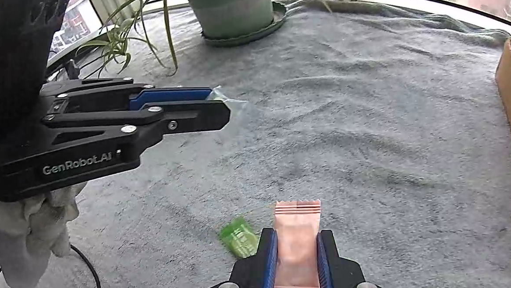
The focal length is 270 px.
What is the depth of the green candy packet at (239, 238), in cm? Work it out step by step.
Physical span ~ 2.6 cm
Endpoints: (227, 249), (252, 228)
Span in the image = sqrt((252 - 227)**2 + (249 - 228)**2) = 33 px
Distance = focal length * physical span / span in the image = 270 * 2.6 / 33 = 21.3 cm
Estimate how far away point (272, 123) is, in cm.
26.9
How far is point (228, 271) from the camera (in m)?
0.193
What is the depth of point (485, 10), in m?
0.317
